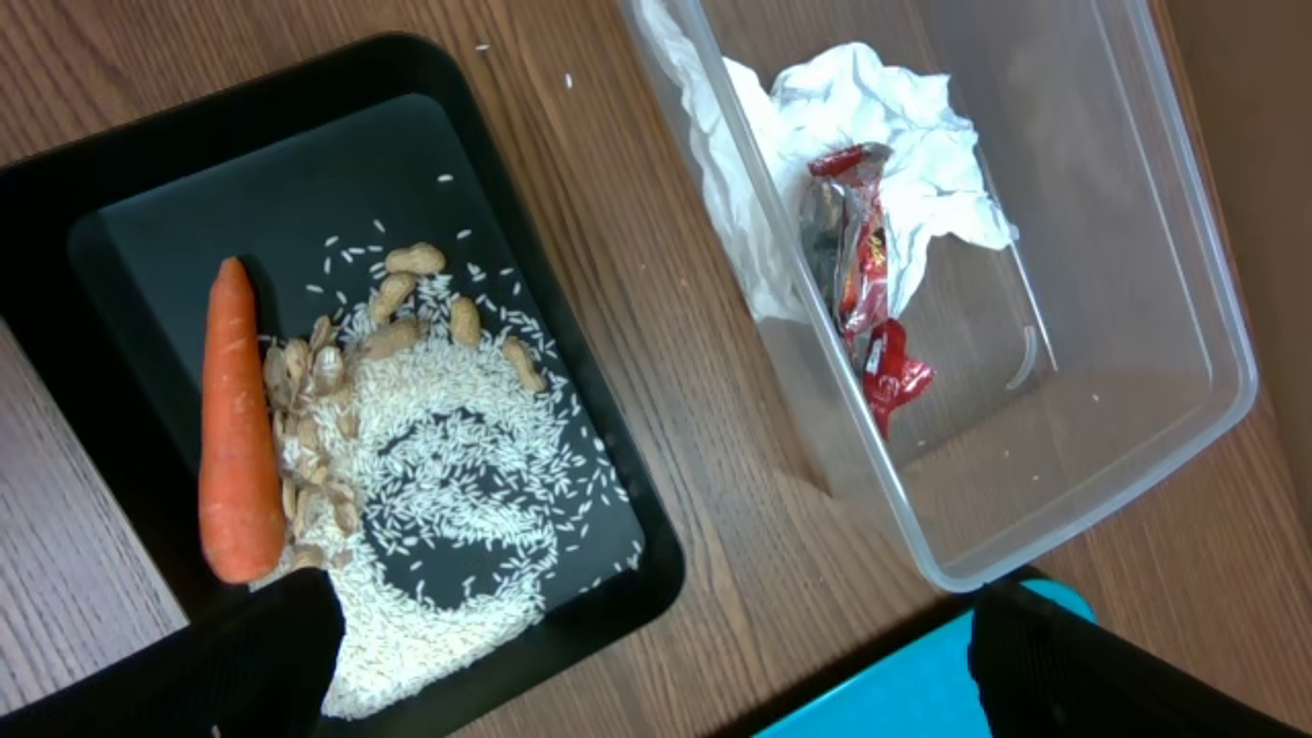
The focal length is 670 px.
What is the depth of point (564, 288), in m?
0.321
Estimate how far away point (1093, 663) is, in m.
0.071
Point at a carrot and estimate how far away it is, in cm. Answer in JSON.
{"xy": [242, 523], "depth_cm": 26.8}
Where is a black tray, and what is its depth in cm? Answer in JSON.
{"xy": [111, 345], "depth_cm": 27.5}
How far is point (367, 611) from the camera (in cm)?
30.5
